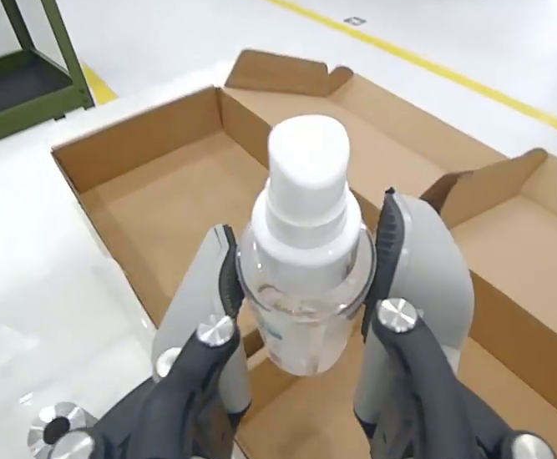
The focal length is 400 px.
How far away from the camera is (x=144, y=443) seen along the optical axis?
6.8 centimetres

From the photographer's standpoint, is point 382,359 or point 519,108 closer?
point 382,359

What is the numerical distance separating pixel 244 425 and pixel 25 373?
0.197 metres

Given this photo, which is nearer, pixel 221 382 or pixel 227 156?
pixel 221 382

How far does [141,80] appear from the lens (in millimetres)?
1936

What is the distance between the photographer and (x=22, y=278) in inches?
16.84

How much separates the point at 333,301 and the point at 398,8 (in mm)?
2858

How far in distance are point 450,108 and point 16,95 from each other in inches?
60.01

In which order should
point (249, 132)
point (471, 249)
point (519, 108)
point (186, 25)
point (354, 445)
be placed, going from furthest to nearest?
point (186, 25) > point (519, 108) > point (249, 132) > point (471, 249) > point (354, 445)

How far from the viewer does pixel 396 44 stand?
209.3 cm

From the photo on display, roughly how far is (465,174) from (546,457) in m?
0.297

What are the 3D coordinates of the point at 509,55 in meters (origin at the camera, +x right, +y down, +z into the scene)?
(1.209, -0.925, 1.954)

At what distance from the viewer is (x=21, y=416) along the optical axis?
334mm

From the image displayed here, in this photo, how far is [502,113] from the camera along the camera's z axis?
1.598 metres

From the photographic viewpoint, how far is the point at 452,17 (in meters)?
2.329

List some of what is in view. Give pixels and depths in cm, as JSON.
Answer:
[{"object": "spray bottle", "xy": [305, 195], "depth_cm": 8.1}]

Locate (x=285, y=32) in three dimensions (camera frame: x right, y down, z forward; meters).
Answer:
(0.024, -1.114, 2.242)

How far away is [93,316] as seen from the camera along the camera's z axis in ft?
1.281
